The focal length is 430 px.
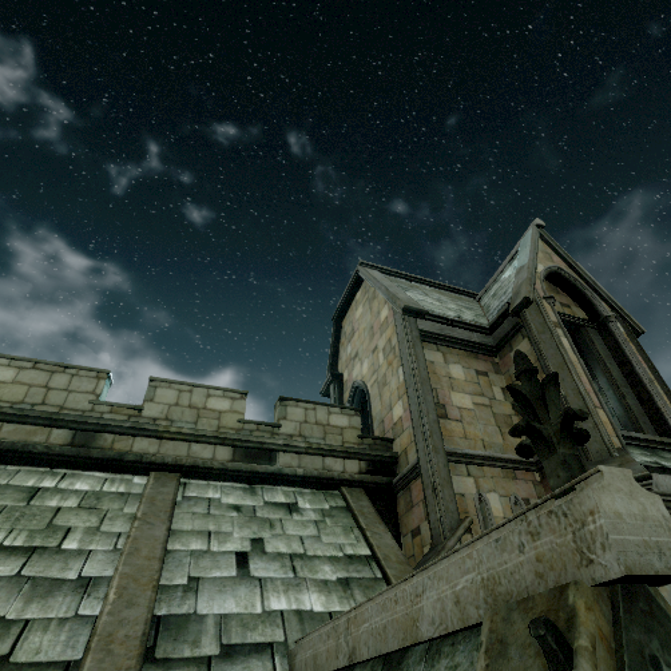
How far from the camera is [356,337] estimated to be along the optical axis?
16.0 meters

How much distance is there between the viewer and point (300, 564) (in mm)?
7138

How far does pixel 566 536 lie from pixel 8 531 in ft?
25.5

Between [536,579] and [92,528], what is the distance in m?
7.26

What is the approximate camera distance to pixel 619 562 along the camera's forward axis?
1.58 m

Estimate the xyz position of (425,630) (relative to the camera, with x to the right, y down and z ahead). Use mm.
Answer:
(590, 1912, 2693)

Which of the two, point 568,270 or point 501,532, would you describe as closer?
point 501,532

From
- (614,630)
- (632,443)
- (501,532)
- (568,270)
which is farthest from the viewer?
(568,270)

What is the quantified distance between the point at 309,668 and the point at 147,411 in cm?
671

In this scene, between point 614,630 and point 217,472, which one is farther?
point 217,472

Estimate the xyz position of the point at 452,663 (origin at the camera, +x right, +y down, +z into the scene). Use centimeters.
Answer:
(68, 189, 238)

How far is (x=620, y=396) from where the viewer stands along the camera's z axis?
35.4 feet

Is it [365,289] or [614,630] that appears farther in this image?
[365,289]

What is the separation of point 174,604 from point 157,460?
3698 mm

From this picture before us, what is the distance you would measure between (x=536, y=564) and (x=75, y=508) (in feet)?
25.7

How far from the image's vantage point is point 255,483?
31.4ft

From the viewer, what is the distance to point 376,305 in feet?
48.1

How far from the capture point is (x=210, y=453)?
9501mm

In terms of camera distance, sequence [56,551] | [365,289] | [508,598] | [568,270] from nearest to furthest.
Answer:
1. [508,598]
2. [56,551]
3. [568,270]
4. [365,289]

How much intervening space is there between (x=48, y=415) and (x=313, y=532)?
5.68m

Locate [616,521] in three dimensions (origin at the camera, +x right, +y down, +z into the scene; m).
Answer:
(1.18, 0.79, 1.69)

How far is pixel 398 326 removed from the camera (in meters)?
11.8

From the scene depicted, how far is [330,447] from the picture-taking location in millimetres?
10399
